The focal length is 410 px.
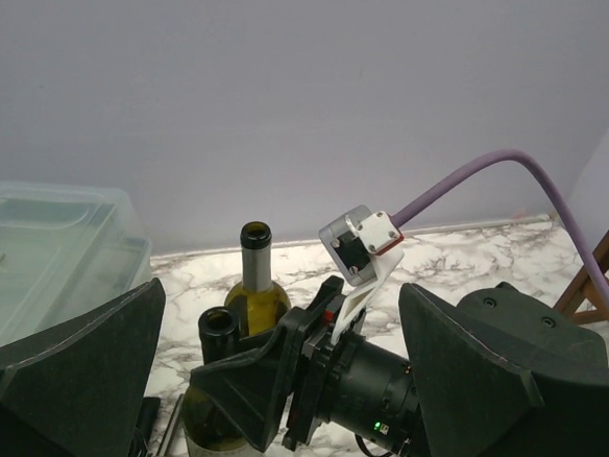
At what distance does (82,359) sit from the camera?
91 mm

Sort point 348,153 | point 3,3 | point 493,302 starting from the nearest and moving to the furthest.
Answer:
point 493,302 < point 3,3 < point 348,153

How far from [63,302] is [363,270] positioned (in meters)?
0.335

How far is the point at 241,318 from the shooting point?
41.6 centimetres

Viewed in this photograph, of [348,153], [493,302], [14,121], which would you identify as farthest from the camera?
[348,153]

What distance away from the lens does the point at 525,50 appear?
0.672m

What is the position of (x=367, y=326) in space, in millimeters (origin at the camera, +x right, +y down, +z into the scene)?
(102, 158, 658)

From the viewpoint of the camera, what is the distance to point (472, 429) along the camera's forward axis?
88 mm

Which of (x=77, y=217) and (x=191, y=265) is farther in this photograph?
(x=191, y=265)

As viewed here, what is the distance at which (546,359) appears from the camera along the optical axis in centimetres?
7.9

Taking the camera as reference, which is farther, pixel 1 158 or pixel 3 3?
pixel 1 158

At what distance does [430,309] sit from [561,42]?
29.77 inches

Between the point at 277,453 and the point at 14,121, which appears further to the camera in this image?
the point at 14,121

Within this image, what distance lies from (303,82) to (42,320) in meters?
0.464

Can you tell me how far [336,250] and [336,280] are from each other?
7.0cm

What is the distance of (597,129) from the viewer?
81.8 cm

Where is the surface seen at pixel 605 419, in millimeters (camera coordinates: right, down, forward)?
(38, 24, 51)

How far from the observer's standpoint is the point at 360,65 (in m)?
0.625

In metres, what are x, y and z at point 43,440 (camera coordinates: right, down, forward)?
(-0.051, 0.041, 0.077)

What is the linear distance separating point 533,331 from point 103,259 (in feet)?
1.513

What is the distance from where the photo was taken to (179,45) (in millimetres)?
551

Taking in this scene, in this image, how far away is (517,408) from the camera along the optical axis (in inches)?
2.76

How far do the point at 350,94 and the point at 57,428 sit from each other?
63.5 cm
